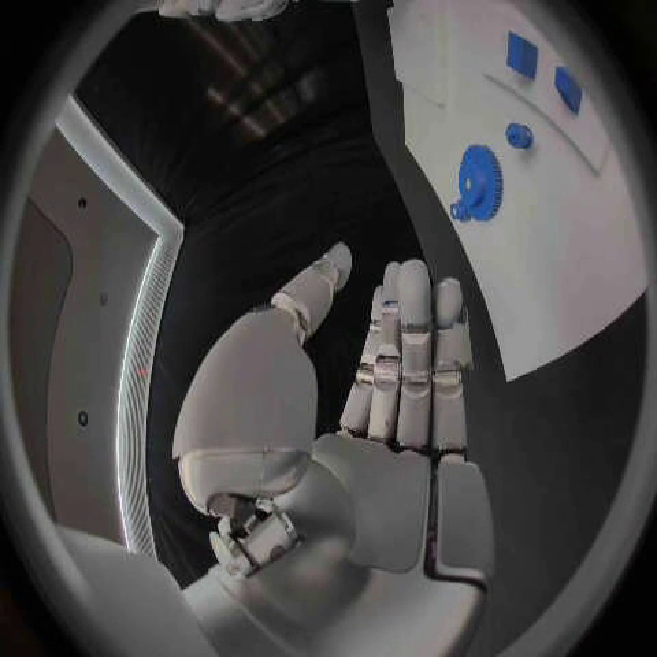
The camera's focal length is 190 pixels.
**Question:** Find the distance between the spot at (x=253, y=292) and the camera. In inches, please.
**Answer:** 34.3

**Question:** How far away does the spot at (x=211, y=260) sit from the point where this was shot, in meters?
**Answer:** 1.058

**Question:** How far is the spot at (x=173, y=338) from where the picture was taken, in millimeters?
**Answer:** 1078

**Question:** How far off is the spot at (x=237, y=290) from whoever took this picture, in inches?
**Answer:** 36.0

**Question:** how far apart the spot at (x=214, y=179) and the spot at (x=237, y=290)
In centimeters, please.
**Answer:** 79.7

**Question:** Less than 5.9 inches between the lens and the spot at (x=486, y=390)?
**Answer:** no

